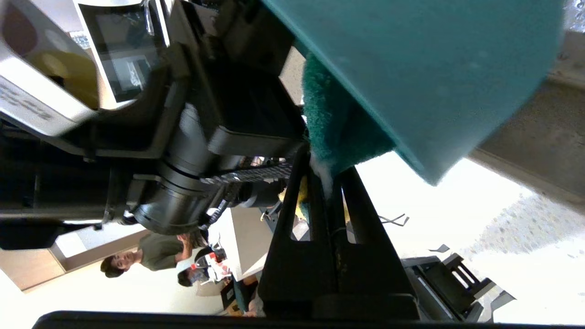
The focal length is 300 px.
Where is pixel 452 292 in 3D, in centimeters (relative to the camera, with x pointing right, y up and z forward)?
(37.8, -30.4, 69.1)

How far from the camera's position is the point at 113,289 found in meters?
2.941

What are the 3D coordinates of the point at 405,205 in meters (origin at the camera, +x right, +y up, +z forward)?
(0.123, -0.045, 0.322)

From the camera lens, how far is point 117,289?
2.957 m

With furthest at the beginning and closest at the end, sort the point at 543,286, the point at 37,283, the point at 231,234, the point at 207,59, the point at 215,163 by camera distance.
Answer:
the point at 37,283
the point at 231,234
the point at 543,286
the point at 215,163
the point at 207,59

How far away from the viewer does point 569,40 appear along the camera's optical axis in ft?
1.048

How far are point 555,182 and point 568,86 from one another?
0.622 ft

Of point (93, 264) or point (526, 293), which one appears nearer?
point (526, 293)

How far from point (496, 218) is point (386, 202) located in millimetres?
127

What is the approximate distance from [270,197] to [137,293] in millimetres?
3135

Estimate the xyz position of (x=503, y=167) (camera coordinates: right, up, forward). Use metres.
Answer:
(0.159, -0.002, 0.220)

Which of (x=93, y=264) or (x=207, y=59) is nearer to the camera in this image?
(x=207, y=59)

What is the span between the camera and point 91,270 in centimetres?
294.3

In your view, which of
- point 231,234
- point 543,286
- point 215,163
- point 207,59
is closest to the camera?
point 207,59

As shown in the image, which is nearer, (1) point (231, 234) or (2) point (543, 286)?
(2) point (543, 286)

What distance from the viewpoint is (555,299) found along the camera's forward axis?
0.695ft

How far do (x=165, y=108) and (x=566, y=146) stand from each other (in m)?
0.296

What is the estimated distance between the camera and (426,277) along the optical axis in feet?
2.070

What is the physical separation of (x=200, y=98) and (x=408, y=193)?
24.6cm

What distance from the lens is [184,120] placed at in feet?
0.501

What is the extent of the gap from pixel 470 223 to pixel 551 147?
8.6 cm

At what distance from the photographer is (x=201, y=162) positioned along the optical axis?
172 millimetres

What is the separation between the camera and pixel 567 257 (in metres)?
0.196
